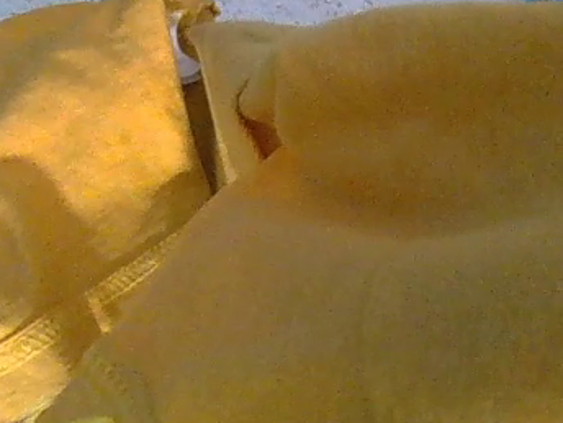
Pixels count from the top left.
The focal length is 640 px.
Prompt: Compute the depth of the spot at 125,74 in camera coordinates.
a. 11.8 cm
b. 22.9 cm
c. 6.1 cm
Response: b.

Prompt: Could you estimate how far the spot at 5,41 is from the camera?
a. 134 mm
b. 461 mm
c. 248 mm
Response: c.

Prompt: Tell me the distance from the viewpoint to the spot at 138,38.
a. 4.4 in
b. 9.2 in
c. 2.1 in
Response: b.

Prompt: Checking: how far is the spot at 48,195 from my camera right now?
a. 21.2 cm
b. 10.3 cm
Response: a.

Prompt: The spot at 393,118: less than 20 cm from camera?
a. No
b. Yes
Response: b.

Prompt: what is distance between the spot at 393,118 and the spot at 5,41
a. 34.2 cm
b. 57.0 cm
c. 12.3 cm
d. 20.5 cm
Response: d.

